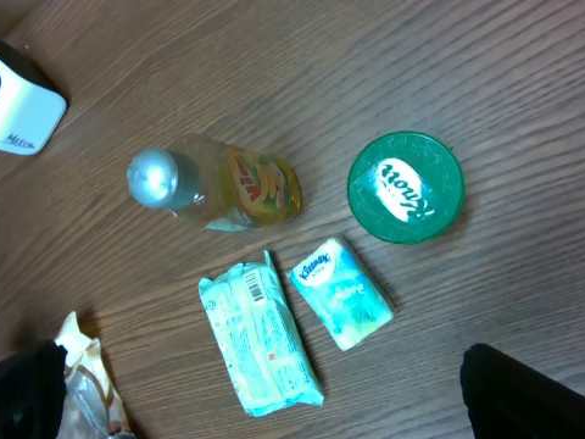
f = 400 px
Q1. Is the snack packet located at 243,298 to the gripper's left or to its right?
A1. Left

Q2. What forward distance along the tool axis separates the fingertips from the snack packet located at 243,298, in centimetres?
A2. Approximately 20.9 centimetres

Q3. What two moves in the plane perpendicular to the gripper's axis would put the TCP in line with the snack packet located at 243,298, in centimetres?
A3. Left: 2.7 centimetres / down: 13.3 centimetres

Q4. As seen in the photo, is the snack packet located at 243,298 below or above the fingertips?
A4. Above

